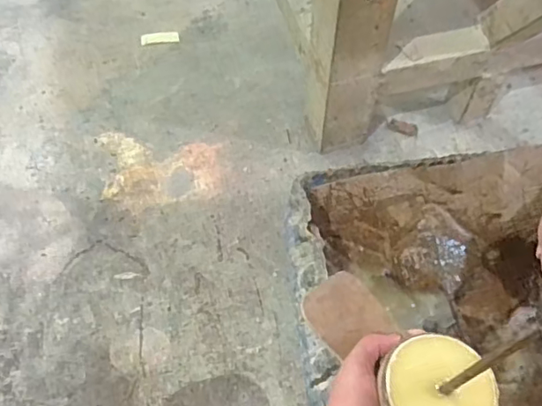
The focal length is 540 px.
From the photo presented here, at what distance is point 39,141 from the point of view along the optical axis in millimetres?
849

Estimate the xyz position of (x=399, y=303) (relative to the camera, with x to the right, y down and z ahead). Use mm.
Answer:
(164, 129, 695)

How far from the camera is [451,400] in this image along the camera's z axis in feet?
1.27

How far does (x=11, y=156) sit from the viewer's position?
835 mm

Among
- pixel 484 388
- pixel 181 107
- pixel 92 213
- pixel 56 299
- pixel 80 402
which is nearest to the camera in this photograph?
pixel 484 388

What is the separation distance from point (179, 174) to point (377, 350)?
0.47 metres

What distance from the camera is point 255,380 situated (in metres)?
0.66

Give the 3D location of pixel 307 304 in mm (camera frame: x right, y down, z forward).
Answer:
(32, 89, 475)

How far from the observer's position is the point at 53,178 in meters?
0.81

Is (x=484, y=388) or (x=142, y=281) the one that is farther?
(x=142, y=281)

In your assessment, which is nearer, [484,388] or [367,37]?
[484,388]

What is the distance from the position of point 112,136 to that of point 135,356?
361mm

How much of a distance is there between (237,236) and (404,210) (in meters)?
0.23

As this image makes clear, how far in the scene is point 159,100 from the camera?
0.90 m

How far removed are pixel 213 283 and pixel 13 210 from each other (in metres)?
0.33

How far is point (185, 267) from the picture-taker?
0.74 meters

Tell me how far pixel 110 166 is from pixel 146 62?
21.9cm

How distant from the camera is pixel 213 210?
0.79m

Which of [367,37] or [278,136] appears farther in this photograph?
[278,136]

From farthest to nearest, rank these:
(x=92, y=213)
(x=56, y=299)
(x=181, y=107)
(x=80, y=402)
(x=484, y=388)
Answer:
(x=181, y=107) > (x=92, y=213) > (x=56, y=299) > (x=80, y=402) > (x=484, y=388)

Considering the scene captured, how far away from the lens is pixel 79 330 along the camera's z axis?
0.69m

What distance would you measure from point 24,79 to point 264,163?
1.480 ft

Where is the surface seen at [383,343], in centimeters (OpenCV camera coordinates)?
(9.2, 11.5, 44.3)
